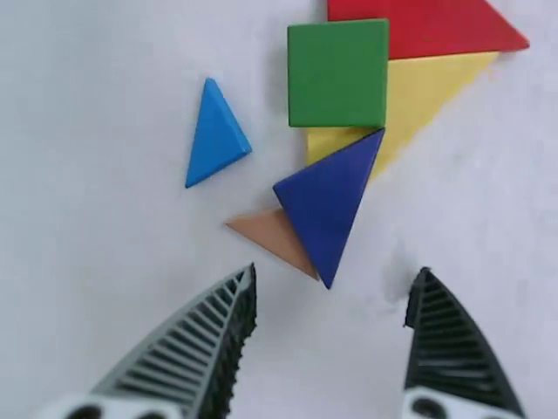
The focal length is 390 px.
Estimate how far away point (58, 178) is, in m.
0.198
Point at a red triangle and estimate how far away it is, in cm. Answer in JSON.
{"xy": [423, 26], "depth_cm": 13.7}
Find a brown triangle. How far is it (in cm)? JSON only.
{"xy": [262, 234], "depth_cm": 17.1}
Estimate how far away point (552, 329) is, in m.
0.156
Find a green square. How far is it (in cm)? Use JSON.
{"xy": [339, 73], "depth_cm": 13.7}
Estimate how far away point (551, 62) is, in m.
0.136
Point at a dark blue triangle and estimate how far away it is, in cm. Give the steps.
Position in the image: (331, 196)
Endpoints: (278, 182), (357, 209)
Apparent size = √((357 - 278)² + (209 - 182)²) = 83 px
Real size ≈ 3.3 cm
Depth = focal length × real size / apparent size = 390 × 3.3 / 83 = 15.5 cm
